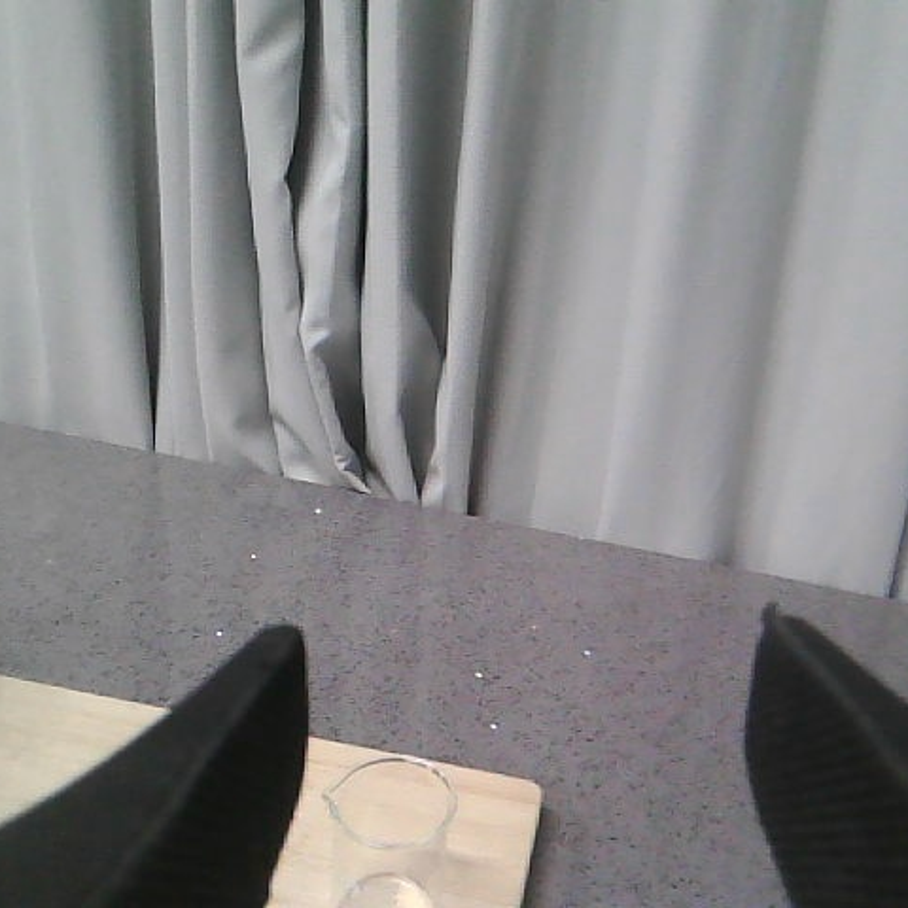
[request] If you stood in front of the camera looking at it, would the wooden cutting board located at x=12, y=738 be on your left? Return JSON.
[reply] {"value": "no"}
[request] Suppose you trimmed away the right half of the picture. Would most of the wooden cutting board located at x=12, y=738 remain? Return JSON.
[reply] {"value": "yes"}
